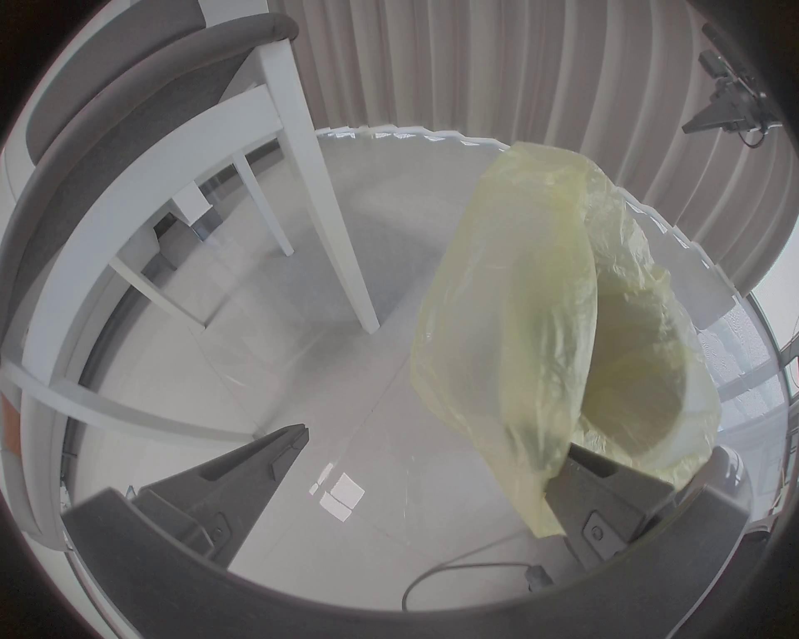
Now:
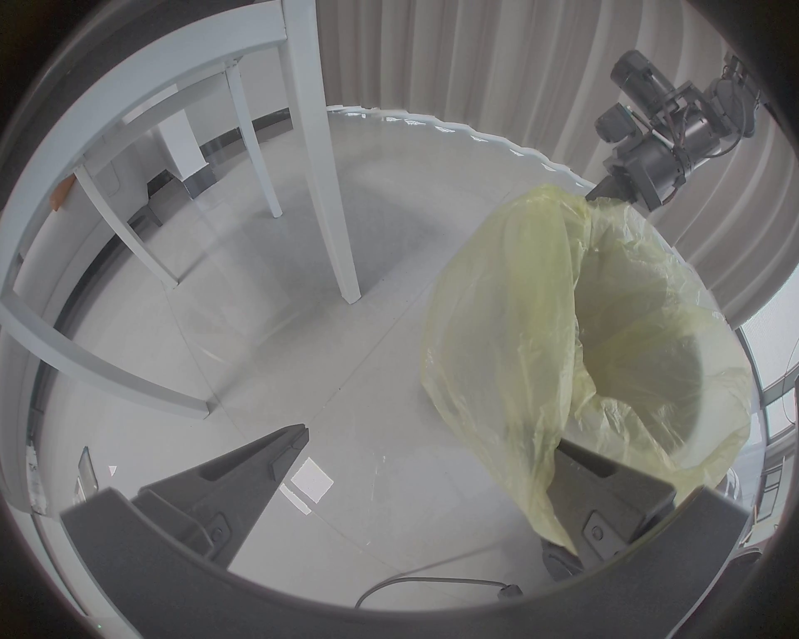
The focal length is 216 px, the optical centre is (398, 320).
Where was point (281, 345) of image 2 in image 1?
[314, 378]
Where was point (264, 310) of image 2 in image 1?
[293, 346]
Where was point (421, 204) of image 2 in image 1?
[422, 225]
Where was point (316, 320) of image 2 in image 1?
[342, 352]
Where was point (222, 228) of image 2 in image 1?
[238, 270]
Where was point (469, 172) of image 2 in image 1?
[464, 184]
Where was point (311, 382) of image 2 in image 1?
[345, 408]
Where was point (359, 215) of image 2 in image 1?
[366, 245]
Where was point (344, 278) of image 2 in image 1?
[363, 314]
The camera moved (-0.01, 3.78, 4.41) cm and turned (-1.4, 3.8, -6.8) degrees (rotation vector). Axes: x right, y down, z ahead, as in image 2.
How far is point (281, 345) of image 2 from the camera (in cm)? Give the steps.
Same point in image 1: (314, 378)
Lens distortion: too large to triangulate
Estimated depth ~ 34.8 cm
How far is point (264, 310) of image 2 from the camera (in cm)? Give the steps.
Same point in image 1: (293, 346)
Lens distortion: too large to triangulate
Estimated depth ~ 38.1 cm
